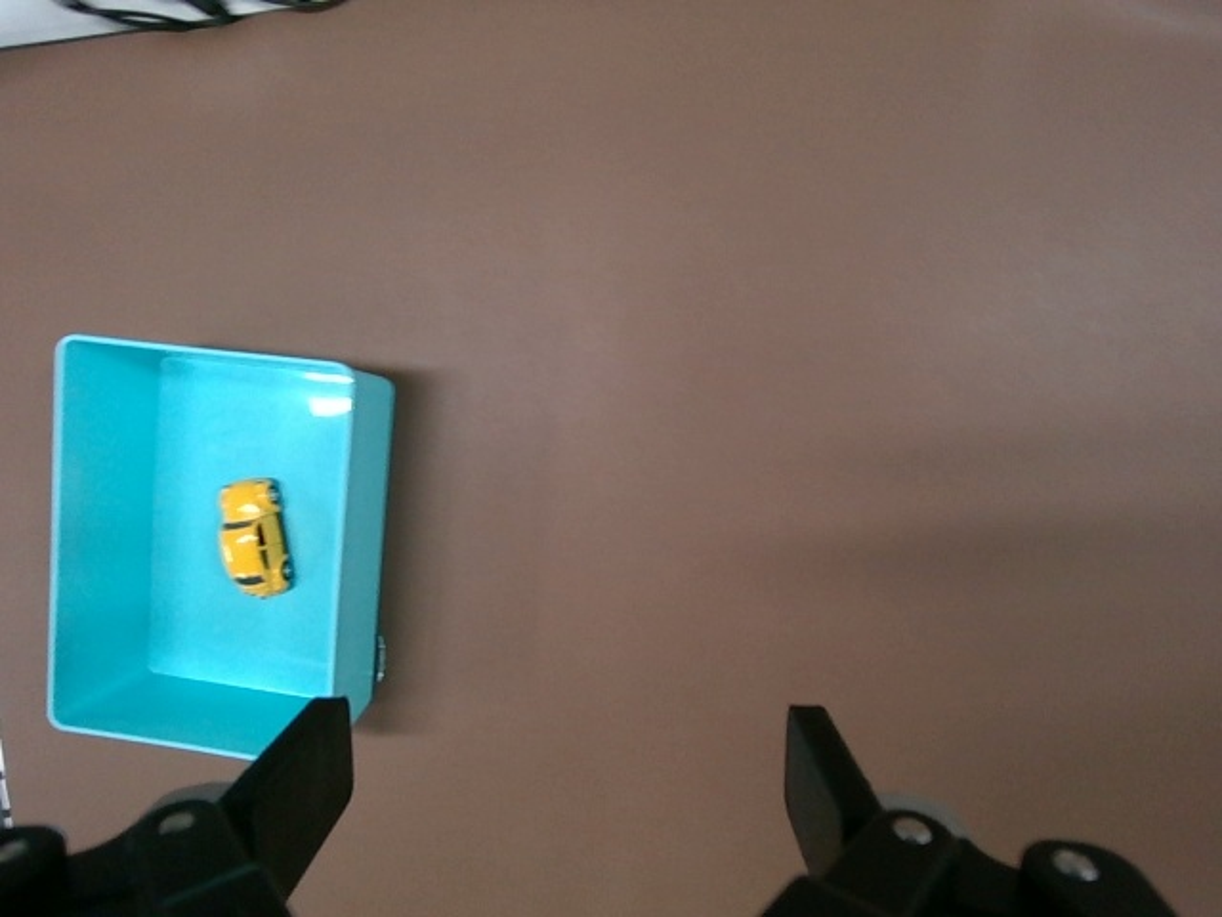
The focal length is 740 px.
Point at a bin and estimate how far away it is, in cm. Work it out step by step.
Location: (373, 516)
Opposite edges: (211, 752), (225, 351)
Size in pixels = √((225 - 211)² + (752 - 351)²) = 401 px
Actual size ≈ 33.9 cm
Depth = focal length × actual size / size in pixels = 740 × 33.9 / 401 = 62.6 cm
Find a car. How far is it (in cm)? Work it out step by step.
Location: (254, 539)
Opposite edges: (242, 480), (263, 598)
Size in pixels = √((263 - 242)² + (598 - 480)²) = 120 px
Actual size ≈ 10.7 cm
Depth = focal length × actual size / size in pixels = 740 × 10.7 / 120 = 66.0 cm
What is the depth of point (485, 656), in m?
0.66
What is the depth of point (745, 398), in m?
0.62
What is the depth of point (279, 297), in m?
0.65
